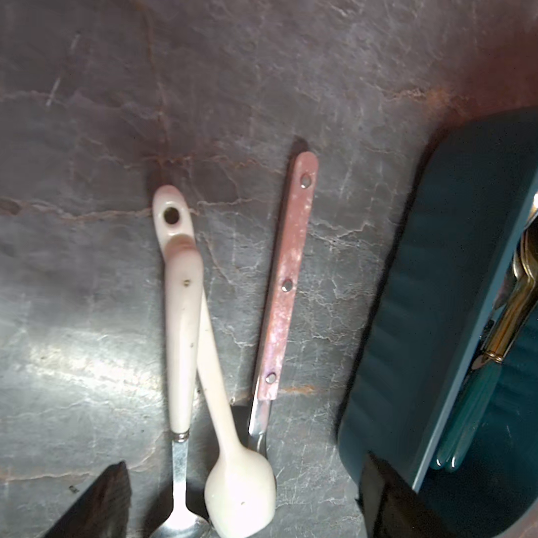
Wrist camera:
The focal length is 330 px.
<question>Counting pixel rows from the top of the image, which of the white ceramic spoon near (238,488) or the cream-handled metal spoon near (182,329) has the higher row index?</question>
<answer>the white ceramic spoon</answer>
<question>In standard image coordinates, where y grows downward, which of the white ceramic spoon near (238,488) or the cream-handled metal spoon near (182,329) has the smaller y value?</question>
<answer>the cream-handled metal spoon</answer>
<question>If columns are counted from the image's left edge, is the pink-handled utensil near (284,282)'s column number minus the cream-handled metal spoon near (182,329)'s positive or negative?</question>
<answer>positive</answer>
